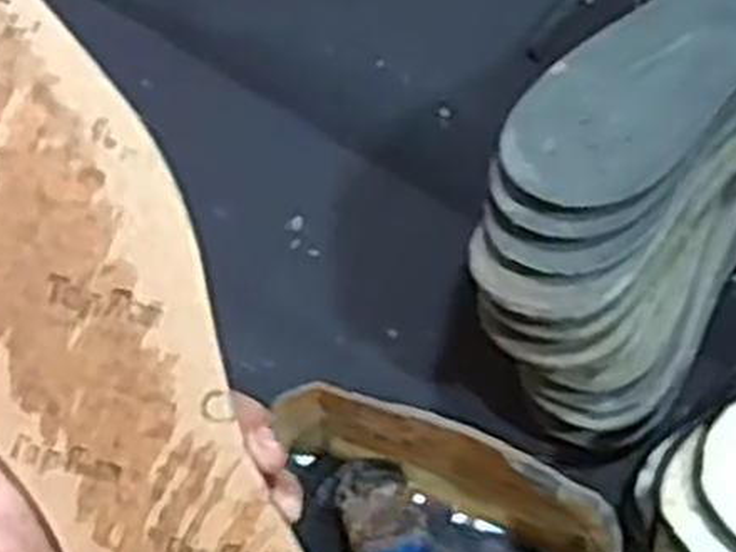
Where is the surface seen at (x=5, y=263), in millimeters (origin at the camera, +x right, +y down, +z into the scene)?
(-85, -3, 278)

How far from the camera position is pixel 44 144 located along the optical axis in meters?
0.276

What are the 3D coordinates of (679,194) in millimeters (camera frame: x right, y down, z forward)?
(100, -26, 391)

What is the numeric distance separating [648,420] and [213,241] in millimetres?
190

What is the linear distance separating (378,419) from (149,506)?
0.486 feet

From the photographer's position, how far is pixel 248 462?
11.78 inches

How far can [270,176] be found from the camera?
0.529 m

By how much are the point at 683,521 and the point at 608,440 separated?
0.062m

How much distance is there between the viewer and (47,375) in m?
0.284

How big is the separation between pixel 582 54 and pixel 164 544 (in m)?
0.219

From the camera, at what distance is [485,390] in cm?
48.3

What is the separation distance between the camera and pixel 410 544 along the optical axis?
415 mm

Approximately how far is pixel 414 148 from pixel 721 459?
209 millimetres

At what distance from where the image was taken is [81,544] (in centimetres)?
29.5

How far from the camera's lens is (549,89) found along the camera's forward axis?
406 millimetres

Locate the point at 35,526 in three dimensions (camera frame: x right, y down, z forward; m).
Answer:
(-0.082, 0.062, 0.295)

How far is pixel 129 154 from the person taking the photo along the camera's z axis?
0.280 meters
